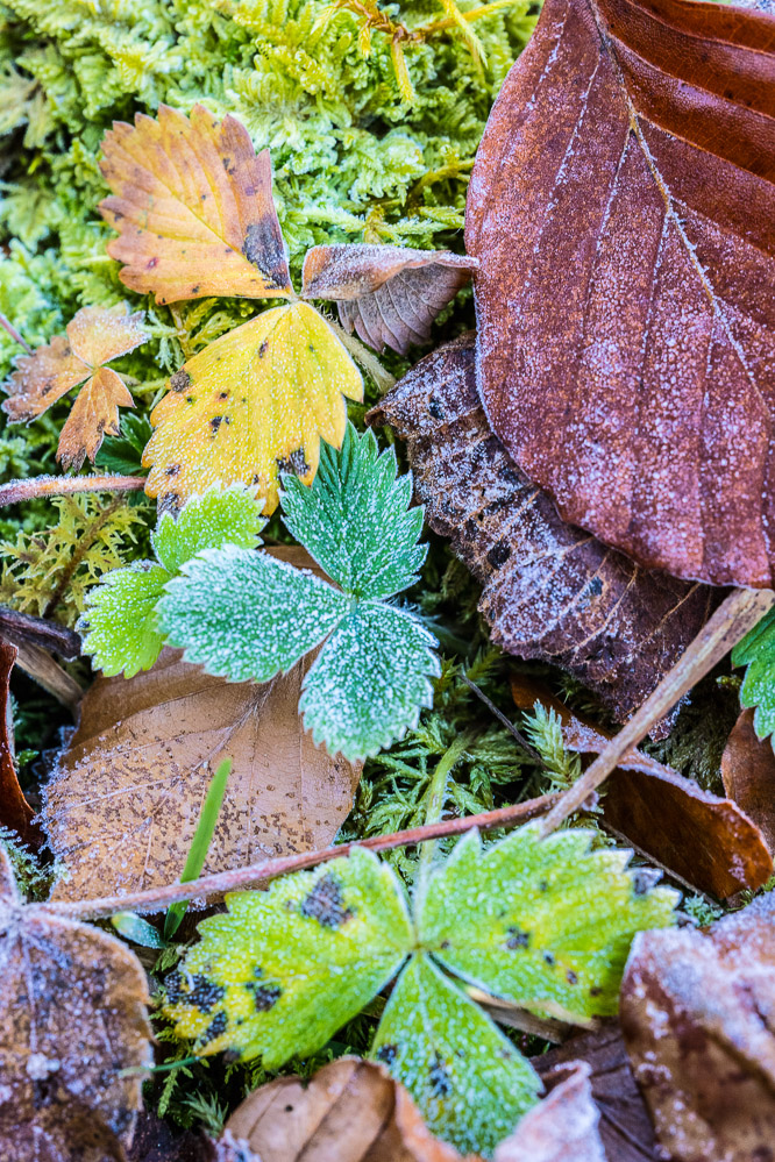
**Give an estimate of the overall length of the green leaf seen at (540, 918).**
26 mm

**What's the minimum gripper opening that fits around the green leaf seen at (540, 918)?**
18 mm

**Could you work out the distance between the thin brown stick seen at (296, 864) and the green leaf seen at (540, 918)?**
27 mm

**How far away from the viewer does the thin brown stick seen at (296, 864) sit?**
108 mm

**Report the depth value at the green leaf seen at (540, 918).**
99 mm

